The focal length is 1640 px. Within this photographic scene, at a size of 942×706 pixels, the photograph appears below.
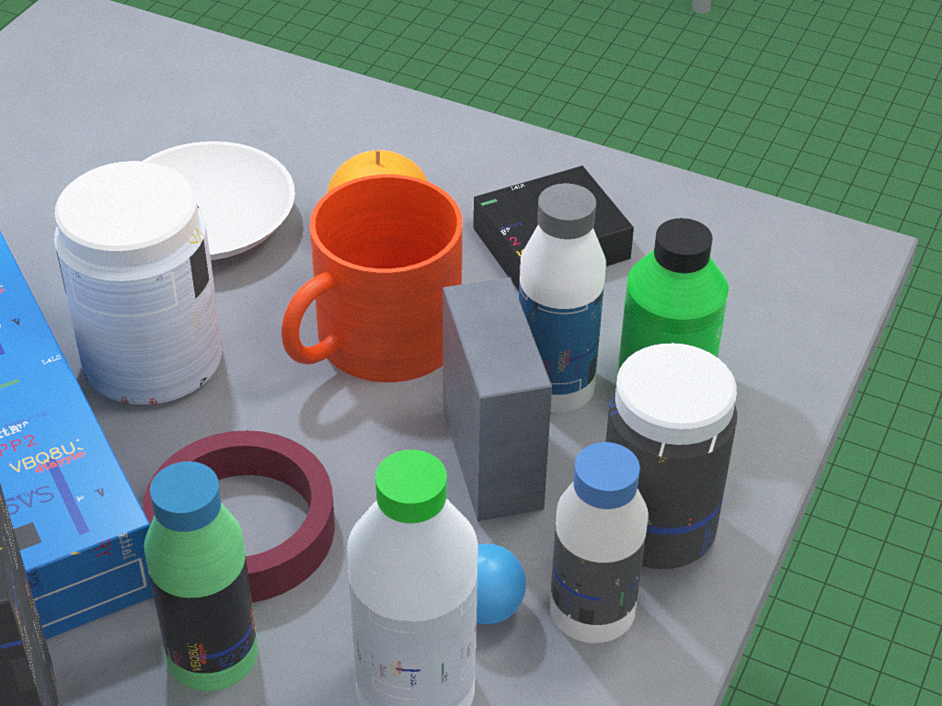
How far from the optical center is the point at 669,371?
31.45 inches

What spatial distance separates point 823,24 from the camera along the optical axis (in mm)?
2485

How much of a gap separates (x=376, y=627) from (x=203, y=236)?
0.867 feet

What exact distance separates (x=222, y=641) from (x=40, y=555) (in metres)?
0.098

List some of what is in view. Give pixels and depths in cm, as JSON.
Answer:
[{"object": "jar", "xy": [138, 282], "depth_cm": 86.1}]

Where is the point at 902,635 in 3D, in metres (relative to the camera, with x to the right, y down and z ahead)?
(0.443, 0.290, 1.683)

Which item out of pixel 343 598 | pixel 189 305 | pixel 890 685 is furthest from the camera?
pixel 890 685

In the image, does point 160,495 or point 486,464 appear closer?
point 160,495

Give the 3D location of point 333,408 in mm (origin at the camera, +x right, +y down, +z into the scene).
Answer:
(-78, 32, 932)

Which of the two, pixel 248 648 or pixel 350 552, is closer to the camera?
pixel 350 552

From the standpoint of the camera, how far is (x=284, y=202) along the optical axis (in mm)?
1034

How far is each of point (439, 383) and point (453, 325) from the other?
0.104 metres

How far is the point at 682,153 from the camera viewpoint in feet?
7.396

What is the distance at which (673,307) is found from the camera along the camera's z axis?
2.863 ft

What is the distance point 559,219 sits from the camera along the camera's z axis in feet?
2.764

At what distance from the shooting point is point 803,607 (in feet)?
5.602

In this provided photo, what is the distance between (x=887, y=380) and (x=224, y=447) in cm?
123.7

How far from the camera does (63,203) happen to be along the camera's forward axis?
87.2 centimetres
